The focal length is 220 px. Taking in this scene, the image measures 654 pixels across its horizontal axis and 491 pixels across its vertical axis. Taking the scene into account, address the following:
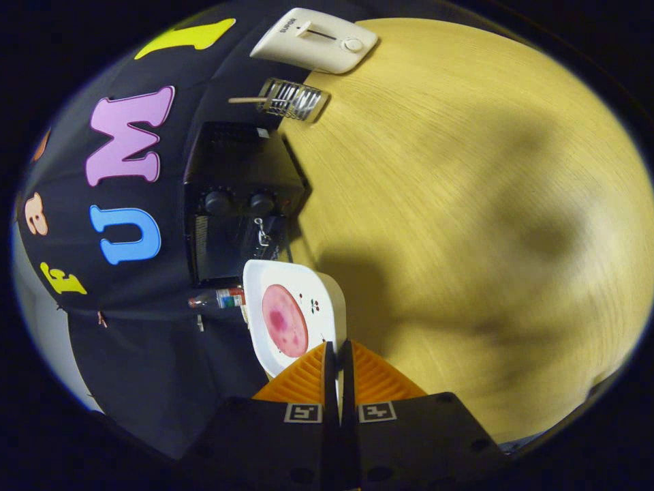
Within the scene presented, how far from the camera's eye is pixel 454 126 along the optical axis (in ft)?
0.477

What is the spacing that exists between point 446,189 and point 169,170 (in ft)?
2.225

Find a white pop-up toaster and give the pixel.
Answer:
(315, 39)

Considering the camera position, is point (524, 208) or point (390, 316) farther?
point (390, 316)

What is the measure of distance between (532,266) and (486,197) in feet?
0.232

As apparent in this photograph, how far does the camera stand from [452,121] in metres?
0.145

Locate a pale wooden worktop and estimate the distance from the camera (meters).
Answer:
(477, 204), 0.143 meters

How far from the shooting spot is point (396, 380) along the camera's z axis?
0.087 m

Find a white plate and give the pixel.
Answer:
[293,286]

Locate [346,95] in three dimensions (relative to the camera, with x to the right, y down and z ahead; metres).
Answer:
(0.023, -0.243, 0.246)

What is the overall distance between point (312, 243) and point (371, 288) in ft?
0.424

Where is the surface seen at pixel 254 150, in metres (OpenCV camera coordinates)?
(-0.119, -0.176, 0.317)

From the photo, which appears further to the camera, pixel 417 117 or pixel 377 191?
pixel 377 191

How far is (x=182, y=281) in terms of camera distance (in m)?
0.870

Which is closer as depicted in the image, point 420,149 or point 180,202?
point 420,149

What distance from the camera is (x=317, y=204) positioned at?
316mm

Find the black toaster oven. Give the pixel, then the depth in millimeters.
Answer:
(239,198), 282 millimeters

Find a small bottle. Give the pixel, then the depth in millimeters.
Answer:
(219, 299), 574 millimeters

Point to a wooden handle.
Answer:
[247,100]

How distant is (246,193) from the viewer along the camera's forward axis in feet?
0.921

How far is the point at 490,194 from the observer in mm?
132

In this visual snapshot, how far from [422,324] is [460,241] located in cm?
10.2

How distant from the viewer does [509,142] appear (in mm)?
110
